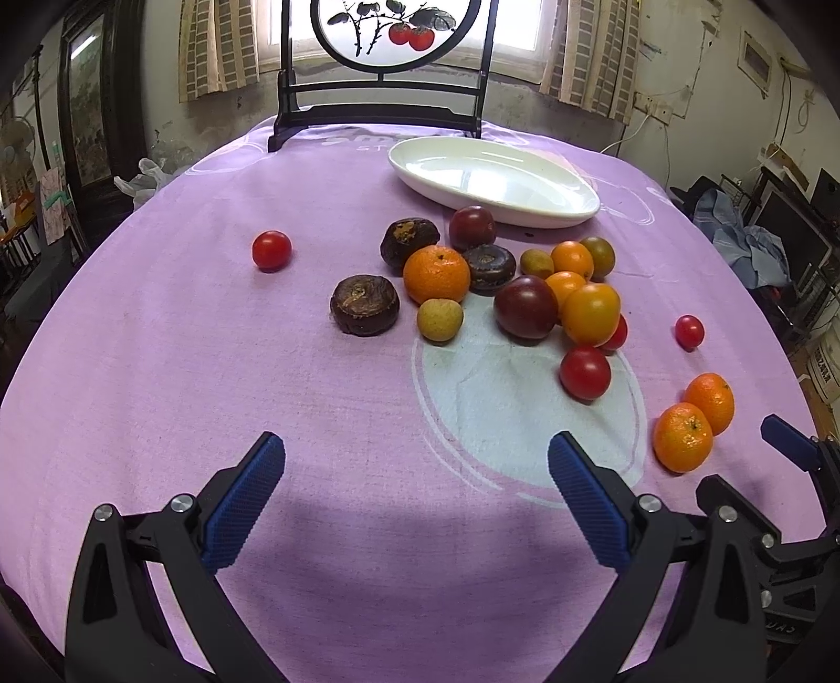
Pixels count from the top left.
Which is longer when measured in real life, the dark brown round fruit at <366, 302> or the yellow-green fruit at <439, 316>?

dark brown round fruit

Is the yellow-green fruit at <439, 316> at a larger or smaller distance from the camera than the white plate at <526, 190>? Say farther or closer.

closer

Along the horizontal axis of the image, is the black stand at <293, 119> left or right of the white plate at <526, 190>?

left

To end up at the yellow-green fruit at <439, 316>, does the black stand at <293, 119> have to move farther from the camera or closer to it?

closer

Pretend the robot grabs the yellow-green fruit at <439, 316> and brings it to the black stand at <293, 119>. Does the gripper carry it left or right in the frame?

left

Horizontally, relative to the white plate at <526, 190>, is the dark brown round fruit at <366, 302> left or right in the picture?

left

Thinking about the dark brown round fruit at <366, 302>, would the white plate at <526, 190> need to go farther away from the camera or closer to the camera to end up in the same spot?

closer

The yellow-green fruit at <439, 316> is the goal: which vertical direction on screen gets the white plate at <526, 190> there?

down

